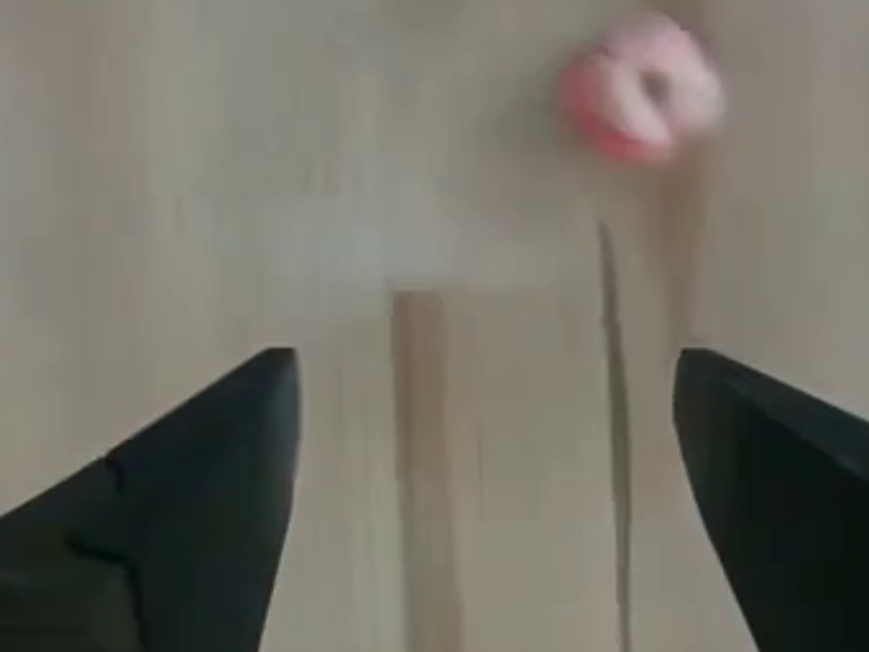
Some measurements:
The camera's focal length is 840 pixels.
How far ahead along the tool axis is the pink berry located at (645, 88) from the TCP?
Answer: 51 millimeters
How far across, left or right, is the pink berry located at (645, 88) from the jaws?
Answer: 27 millimeters right
In the eye-in-hand camera, how far vertically is the pink berry located at (645, 88) from the gripper's approach line?
Answer: 30 millimeters up
